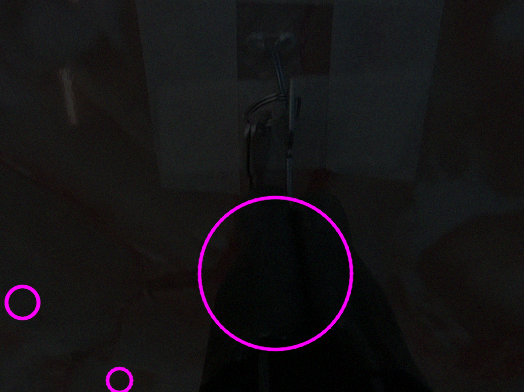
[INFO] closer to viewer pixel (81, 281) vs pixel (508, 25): Pixel (508, 25)
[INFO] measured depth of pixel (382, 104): 11.0 centimetres
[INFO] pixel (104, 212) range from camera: 14.2 centimetres
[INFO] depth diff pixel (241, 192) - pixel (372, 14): 3.2 centimetres
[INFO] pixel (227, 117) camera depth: 11.7 centimetres
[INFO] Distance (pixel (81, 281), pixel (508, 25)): 19.7 centimetres
